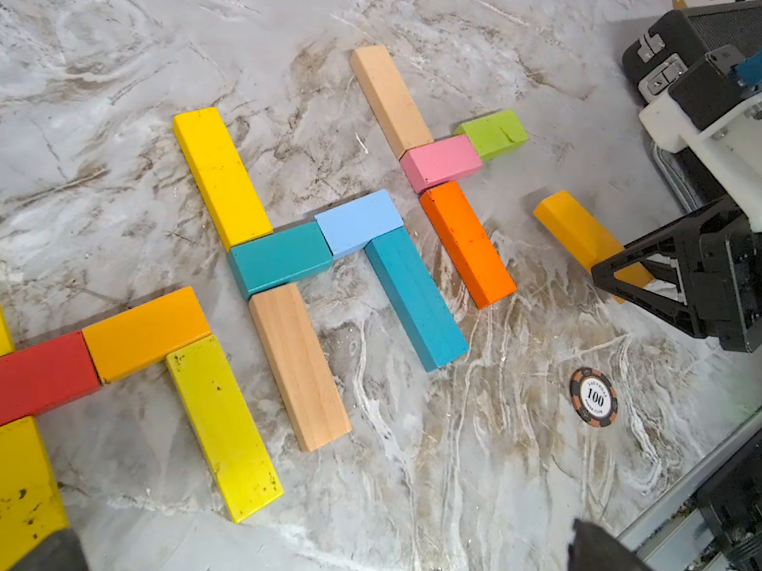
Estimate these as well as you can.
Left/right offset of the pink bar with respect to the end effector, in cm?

8.9 cm right

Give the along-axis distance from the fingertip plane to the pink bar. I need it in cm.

About 30.4 cm

